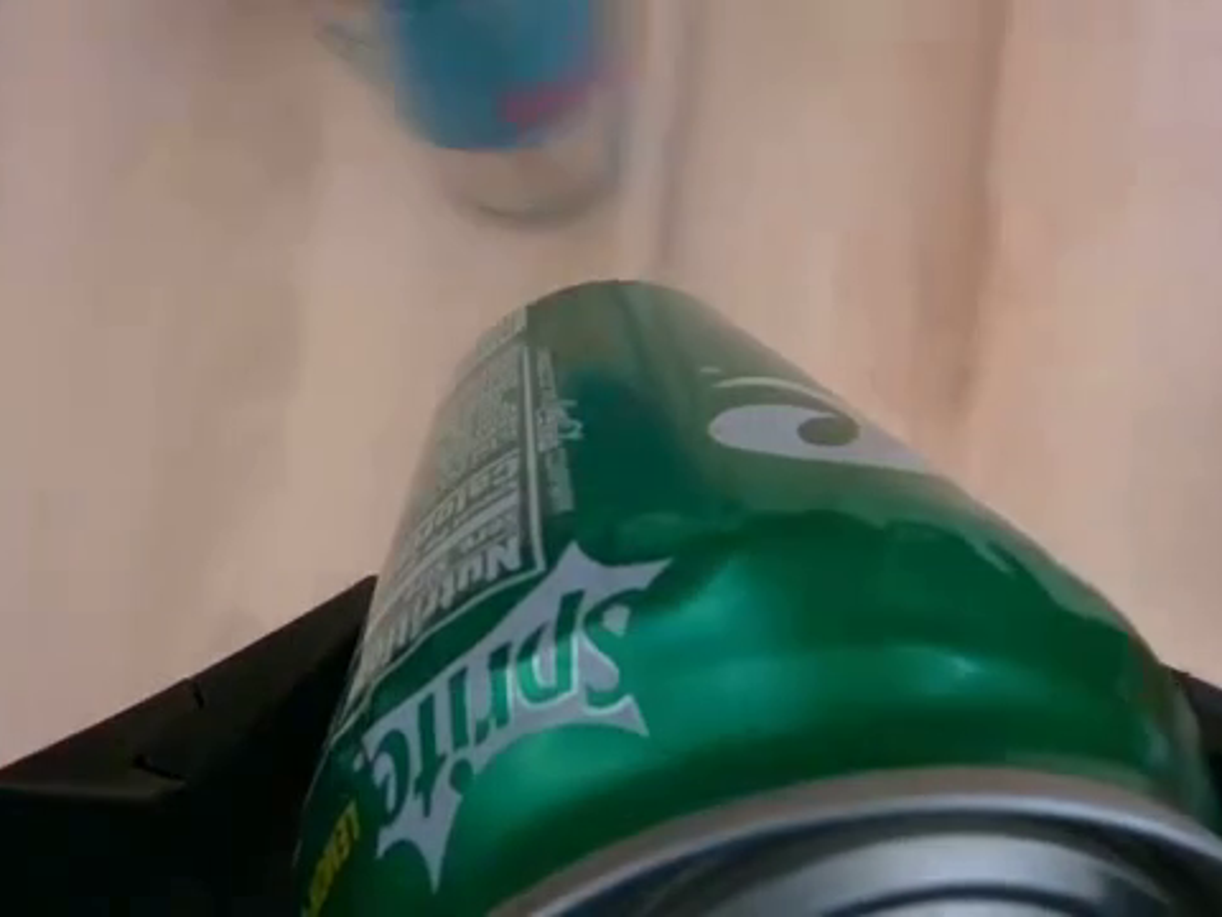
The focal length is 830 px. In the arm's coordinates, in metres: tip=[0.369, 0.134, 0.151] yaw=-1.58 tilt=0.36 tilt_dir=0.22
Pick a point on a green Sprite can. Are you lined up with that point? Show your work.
Green Sprite can: pixel (747, 691)
Going straight down, the gripper lands at: (671, 604)
Gap right in the picture ≈ 0.004 m
Gap up in the picture ≈ 0.005 m, ignoring height (the point only appears below the landing spot because of the viewpoint)
Picture right, in the arm's axes = (cos(yaw), sin(yaw)) = (cos(-1.58), sin(-1.58)) = (-0.009, -1.000)
Picture up, in the arm's axes = (-sin(yaw), cos(yaw)) = (1.000, -0.009)
Move = gap right × picture right + gap up × picture up = 0.004 × (-0.009, -1.000) + 0.005 × (1.000, -0.009) = (0.005, -0.004) m
New position = tip + move = (0.369, 0.134) + (0.005, -0.004) = (0.374, 0.130) m
Distance to move = √(0.005² + (-0.004)²) = 0.006 m
Lined up (within 0.02 m)? 0.006 < 0.02, so yes
